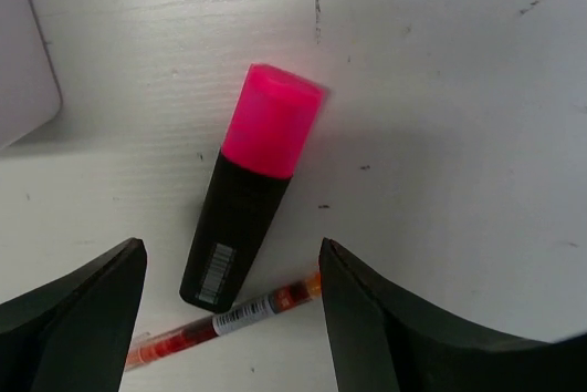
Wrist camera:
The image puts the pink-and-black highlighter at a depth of one hundred fifty-five millimetres.
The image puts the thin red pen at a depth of two hundred millimetres.
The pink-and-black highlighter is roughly twenty-seven millimetres across.
